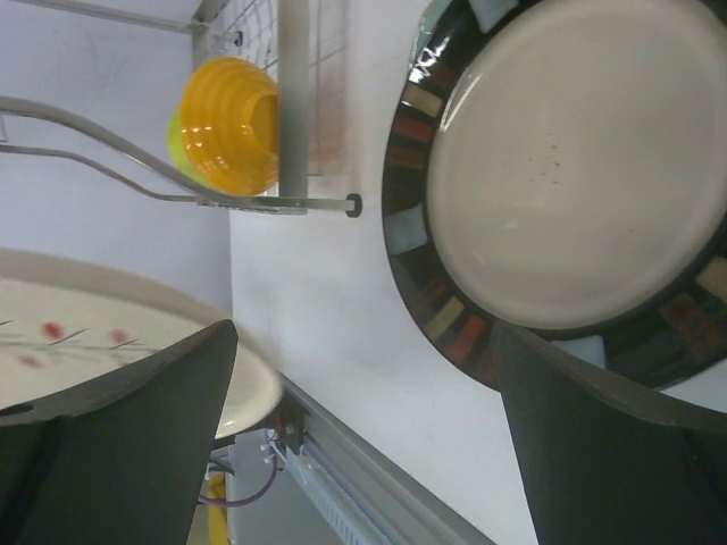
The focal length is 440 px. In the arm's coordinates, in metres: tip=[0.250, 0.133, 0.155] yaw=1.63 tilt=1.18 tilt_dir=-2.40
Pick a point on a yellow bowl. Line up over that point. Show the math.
Yellow bowl: pixel (228, 108)
Going straight down, the gripper lands at: (560, 303)
Gap right in the picture ≈ -0.266 m
Gap up in the picture ≈ 0.144 m
Picture right, in the arm's axes = (cos(yaw), sin(yaw)) = (cos(1.63), sin(1.63)) = (-0.059, 0.998)
Picture up, in the arm's axes = (-sin(yaw), cos(yaw)) = (-0.998, -0.059)
Move = gap right * picture right + gap up * picture up = -0.266 * (-0.059, 0.998) + 0.144 * (-0.998, -0.059) = (-0.128, -0.274) m
New position = tip + move = (0.250, 0.133) + (-0.128, -0.274) = (0.122, -0.141) m
Length of the move = sqrt((-0.128)^2 + (-0.274)^2) = 0.302 m
Lined up before moving (within 0.02 m)? 0.302 >= 0.02, so no
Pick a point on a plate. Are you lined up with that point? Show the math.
Plate: pixel (553, 203)
Going straight down, the gripper lands at: (560, 303)
Gap right in the picture ≈ -0.008 m
Gap up in the picture ≈ 0.048 m
Picture right, in the arm's axes = (cos(yaw), sin(yaw)) = (cos(1.63), sin(1.63)) = (-0.059, 0.998)
Picture up, in the arm's axes = (-sin(yaw), cos(yaw)) = (-0.998, -0.059)
Move = gap right * picture right + gap up * picture up = -0.008 * (-0.059, 0.998) + 0.048 * (-0.998, -0.059) = (-0.047, -0.011) m
New position = tip + move = (0.250, 0.133) + (-0.047, -0.011) = (0.203, 0.122) m
Length of the move = sqrt((-0.047)^2 + (-0.011)^2) = 0.048 m
Lined up (within 0.02 m)? 0.048 >= 0.02, so no
